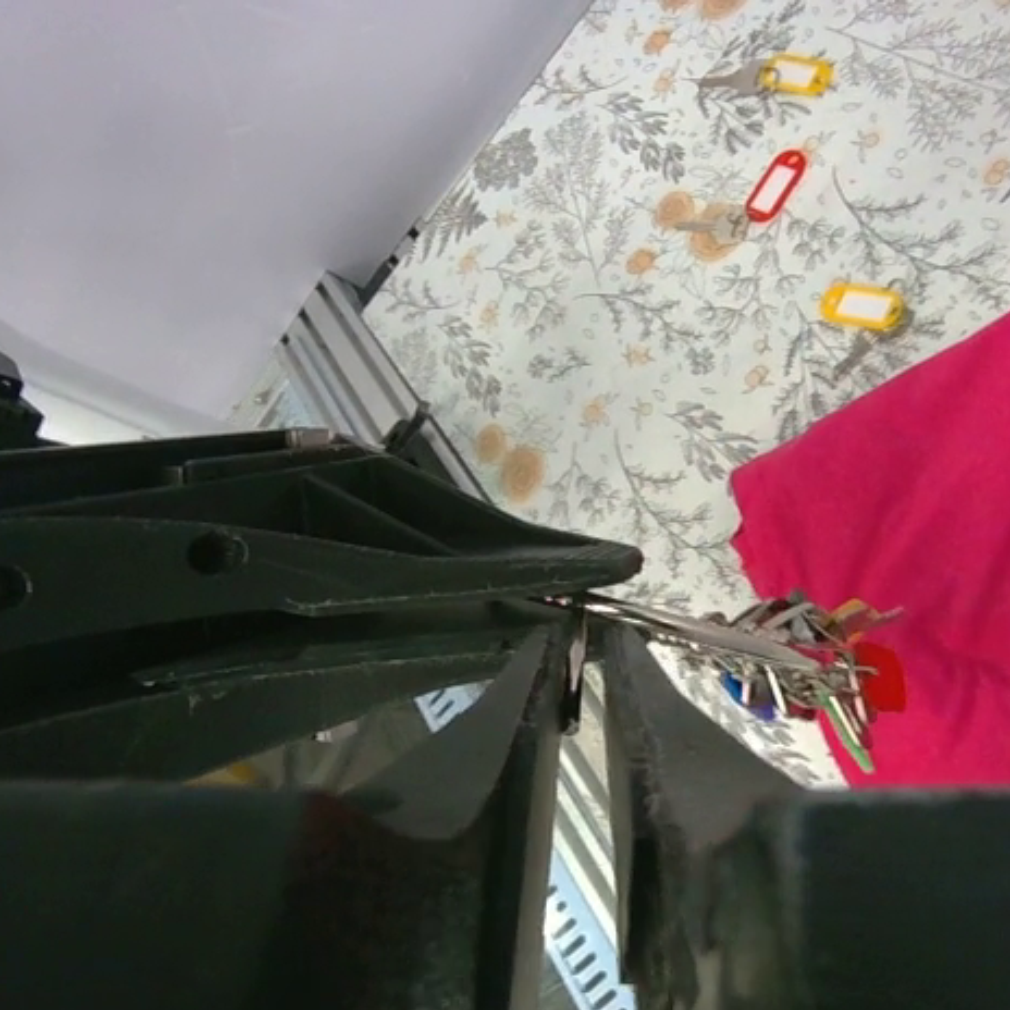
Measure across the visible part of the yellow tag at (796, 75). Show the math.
Real size ≈ 4.7 cm
Endpoints: (760, 75), (832, 75)
Apparent size = 832 − 760 = 72 px
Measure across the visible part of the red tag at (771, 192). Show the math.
Real size ≈ 5.0 cm
Endpoints: (753, 221), (799, 150)
Apparent size = √((799 − 753)² + (221 − 150)²) = 85 px
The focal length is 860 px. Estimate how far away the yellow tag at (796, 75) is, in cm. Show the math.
Depth = focal length × real size / apparent size = 860 × 4.7 / 72 = 56.1 cm
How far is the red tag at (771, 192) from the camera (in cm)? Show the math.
Depth = focal length × real size / apparent size = 860 × 5.0 / 85 = 50.6 cm
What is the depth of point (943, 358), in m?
0.43
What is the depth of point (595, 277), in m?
0.59
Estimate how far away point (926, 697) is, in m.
0.39
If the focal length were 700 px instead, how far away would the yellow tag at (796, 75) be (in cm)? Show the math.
Depth = focal length × real size / apparent size = 700 × 4.7 / 72 = 45.7 cm
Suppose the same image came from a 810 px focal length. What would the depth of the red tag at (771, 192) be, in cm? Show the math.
Depth = focal length × real size / apparent size = 810 × 5.0 / 85 = 47.6 cm
